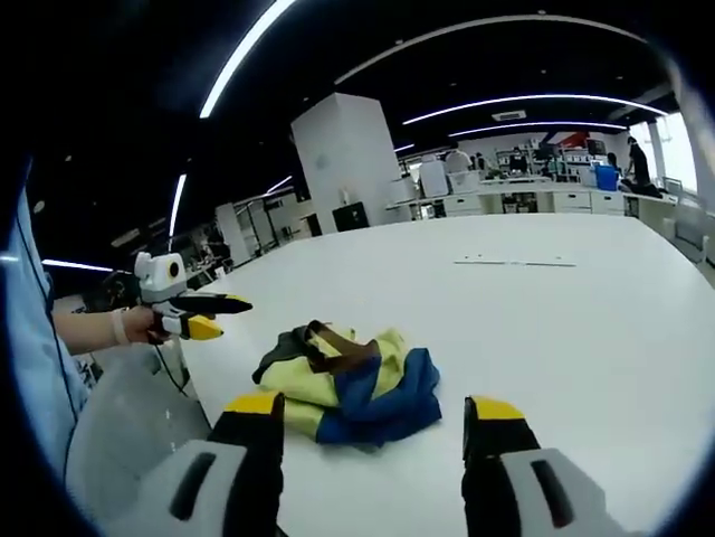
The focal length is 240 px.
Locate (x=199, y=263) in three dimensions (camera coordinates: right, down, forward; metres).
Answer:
(-4.020, -0.553, 4.472)

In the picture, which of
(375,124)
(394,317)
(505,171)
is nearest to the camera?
(394,317)

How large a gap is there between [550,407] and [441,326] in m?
0.20

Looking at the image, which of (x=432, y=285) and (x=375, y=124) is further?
(x=375, y=124)

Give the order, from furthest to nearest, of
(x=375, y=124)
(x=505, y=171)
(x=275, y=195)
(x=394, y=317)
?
(x=275, y=195) → (x=505, y=171) → (x=375, y=124) → (x=394, y=317)

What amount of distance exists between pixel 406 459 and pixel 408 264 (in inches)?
19.71

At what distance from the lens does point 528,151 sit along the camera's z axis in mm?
4104

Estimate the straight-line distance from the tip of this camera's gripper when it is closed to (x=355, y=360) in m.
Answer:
0.09

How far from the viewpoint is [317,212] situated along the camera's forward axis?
327.8 centimetres

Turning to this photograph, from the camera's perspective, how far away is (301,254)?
4.018ft

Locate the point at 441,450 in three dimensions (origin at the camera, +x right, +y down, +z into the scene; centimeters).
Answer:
(6.1, 13.8, 15.8)

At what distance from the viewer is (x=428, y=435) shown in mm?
176

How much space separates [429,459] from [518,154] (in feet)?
20.60

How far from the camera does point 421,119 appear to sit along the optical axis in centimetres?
406.6

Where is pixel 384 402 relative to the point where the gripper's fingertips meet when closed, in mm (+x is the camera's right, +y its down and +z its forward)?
(1, 45, 60)

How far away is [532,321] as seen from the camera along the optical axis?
265 millimetres

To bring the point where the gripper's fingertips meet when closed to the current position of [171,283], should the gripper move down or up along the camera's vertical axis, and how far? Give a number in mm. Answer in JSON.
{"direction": "up", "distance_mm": 60}

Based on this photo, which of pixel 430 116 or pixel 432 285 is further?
pixel 430 116

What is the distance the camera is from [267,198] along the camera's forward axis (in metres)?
5.74

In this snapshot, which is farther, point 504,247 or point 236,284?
point 236,284

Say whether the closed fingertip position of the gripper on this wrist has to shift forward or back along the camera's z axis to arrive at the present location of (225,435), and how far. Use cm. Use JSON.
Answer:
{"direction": "back", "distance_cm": 7.0}

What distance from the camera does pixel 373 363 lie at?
20.7 cm

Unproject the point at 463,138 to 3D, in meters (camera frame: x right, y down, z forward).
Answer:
(2.706, -4.337, 5.496)

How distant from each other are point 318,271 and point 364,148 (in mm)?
2606

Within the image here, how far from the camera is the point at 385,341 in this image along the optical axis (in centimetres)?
30.0

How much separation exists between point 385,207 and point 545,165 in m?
4.48

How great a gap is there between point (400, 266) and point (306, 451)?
50.0cm
